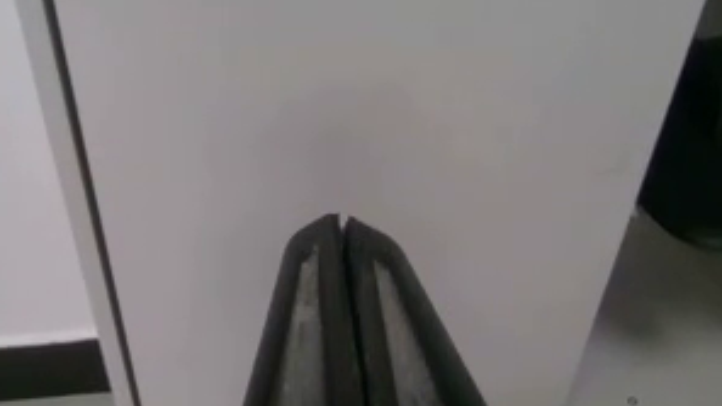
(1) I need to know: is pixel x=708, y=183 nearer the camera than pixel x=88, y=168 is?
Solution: No
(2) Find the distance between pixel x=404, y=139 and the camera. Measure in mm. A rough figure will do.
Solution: 316
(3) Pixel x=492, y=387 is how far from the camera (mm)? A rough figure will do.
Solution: 419
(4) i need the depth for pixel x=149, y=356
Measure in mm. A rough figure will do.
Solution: 353
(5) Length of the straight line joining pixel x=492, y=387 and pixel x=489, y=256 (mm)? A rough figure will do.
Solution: 91
